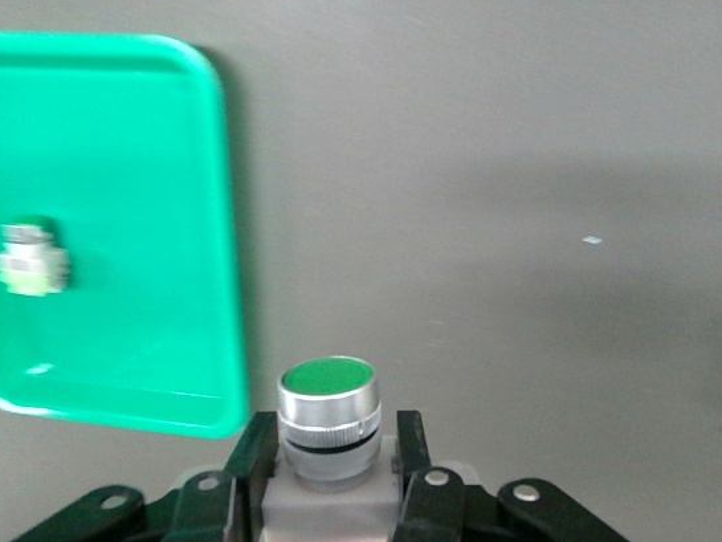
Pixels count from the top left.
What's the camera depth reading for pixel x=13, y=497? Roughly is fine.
58 cm
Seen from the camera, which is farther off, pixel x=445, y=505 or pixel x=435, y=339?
Pixel x=435, y=339
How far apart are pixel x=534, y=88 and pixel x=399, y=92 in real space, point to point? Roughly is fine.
9 cm
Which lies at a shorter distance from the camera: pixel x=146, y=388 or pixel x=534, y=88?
Pixel x=534, y=88
